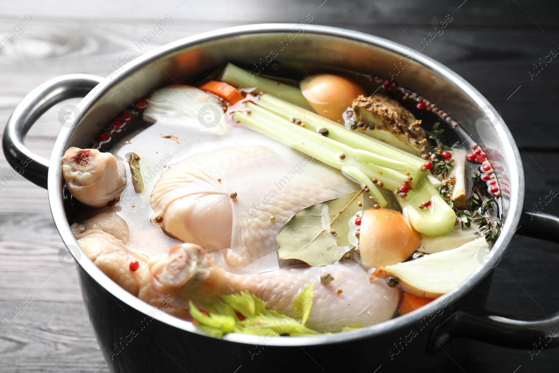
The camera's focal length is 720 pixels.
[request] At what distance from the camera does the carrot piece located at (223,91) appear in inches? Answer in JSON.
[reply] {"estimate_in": 17.5}
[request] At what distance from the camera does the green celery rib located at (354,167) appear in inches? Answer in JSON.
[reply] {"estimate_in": 16.2}
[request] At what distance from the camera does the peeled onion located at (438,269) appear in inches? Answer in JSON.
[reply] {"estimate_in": 14.1}
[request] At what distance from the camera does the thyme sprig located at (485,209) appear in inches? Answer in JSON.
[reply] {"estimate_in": 15.5}
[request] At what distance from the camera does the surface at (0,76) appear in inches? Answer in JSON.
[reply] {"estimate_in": 22.0}
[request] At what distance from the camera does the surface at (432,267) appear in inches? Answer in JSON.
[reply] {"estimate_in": 14.2}
